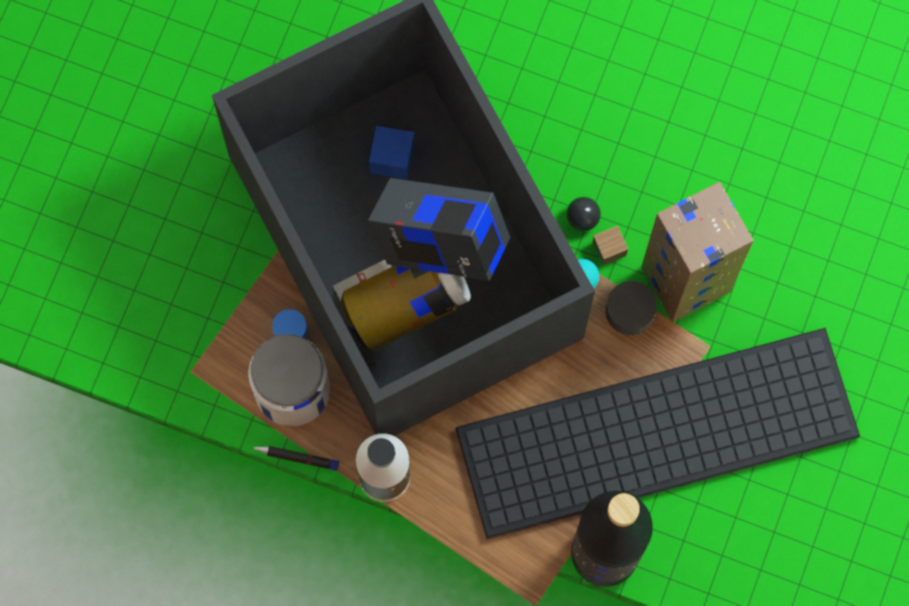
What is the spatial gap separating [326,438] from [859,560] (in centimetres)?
60.8

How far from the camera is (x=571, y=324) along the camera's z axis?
270.9 cm

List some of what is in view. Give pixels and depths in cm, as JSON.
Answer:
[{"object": "keyboard", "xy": [657, 432], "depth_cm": 278.1}, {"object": "box", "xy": [439, 228], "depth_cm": 257.3}]

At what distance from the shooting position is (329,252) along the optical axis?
9.321 feet

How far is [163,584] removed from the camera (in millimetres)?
3411

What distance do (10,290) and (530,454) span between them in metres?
0.620

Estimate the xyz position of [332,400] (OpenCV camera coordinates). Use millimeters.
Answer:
(-137, 109, 2802)

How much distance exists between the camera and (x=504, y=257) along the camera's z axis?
2.840 m

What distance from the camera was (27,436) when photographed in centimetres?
346.1

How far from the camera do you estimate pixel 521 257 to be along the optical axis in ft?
9.319

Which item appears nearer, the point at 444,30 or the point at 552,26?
the point at 444,30

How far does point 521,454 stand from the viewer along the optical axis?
2.771 meters

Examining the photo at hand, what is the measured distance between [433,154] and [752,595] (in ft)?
2.030

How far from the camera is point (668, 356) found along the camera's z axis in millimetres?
2816

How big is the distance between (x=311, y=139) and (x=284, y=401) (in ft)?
1.144

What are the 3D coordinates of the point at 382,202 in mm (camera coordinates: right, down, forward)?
(-76, -106, 2619)

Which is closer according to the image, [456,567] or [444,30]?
[444,30]

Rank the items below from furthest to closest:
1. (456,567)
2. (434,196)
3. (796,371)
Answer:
1. (456,567)
2. (796,371)
3. (434,196)
